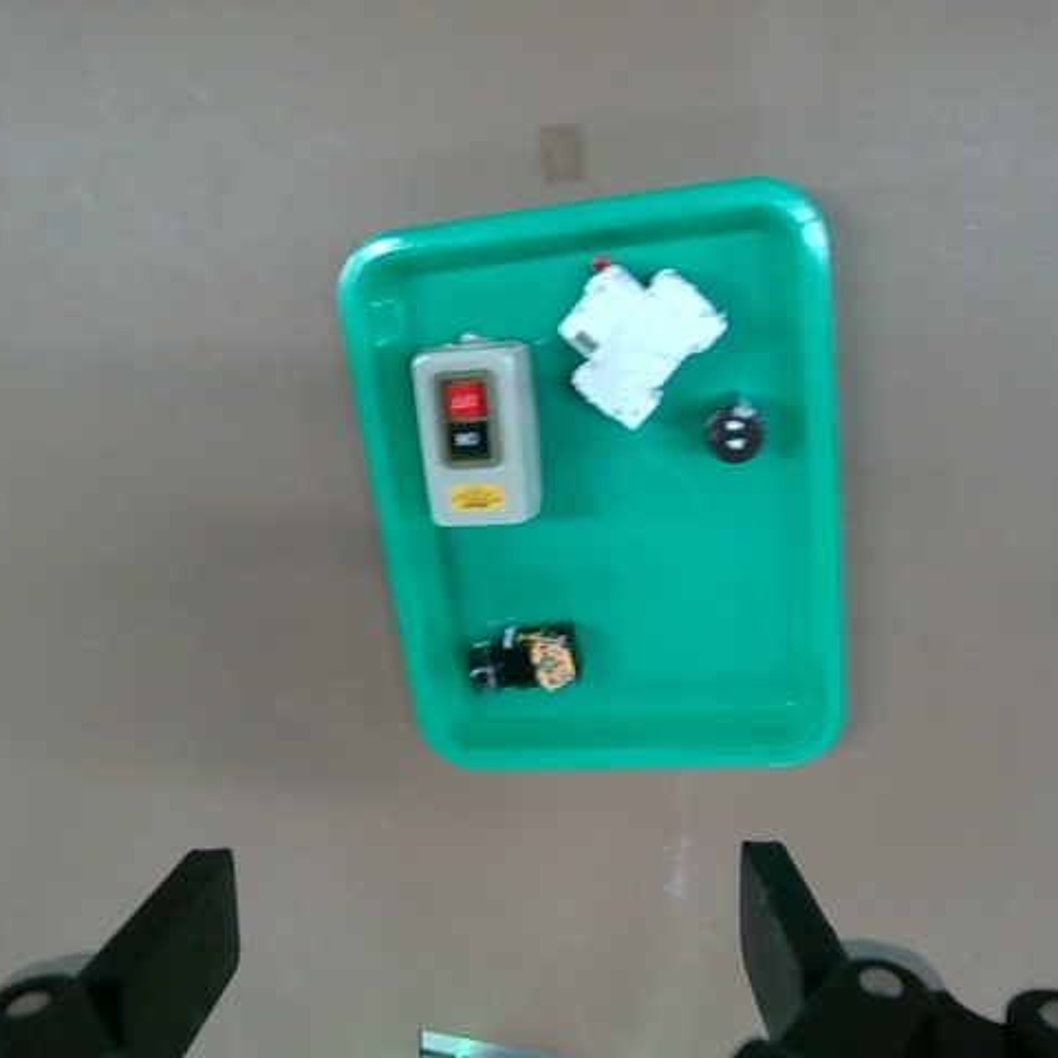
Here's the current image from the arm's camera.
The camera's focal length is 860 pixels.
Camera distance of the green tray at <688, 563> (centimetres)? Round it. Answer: Close to 51 cm.
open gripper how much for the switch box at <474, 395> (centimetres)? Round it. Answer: Around 6 cm, I'd say.
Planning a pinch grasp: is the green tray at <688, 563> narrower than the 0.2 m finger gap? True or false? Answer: false
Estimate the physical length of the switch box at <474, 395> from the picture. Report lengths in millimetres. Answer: Looks like 100 mm.
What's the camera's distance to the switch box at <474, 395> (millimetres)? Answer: 452 mm or so.
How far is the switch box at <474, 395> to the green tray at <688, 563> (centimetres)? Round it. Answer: Approximately 16 cm.
